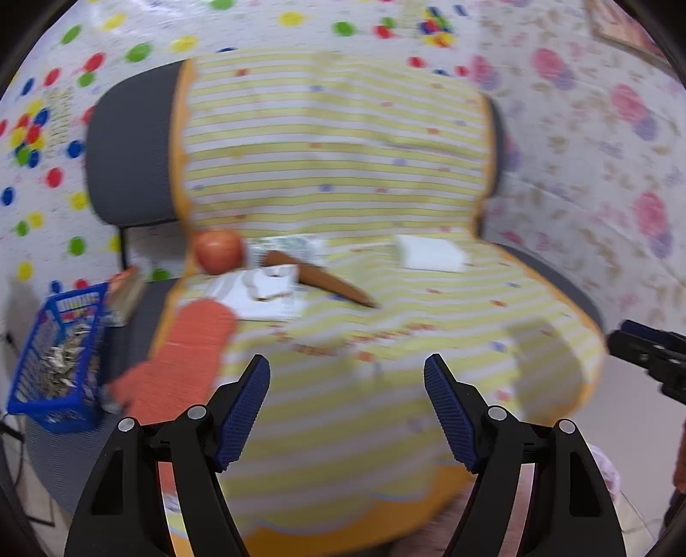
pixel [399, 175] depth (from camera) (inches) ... 16.5
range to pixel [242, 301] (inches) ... 10.5
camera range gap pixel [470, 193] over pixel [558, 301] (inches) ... 6.5
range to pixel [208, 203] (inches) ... 13.4
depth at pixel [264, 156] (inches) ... 13.1
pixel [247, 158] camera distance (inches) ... 12.9
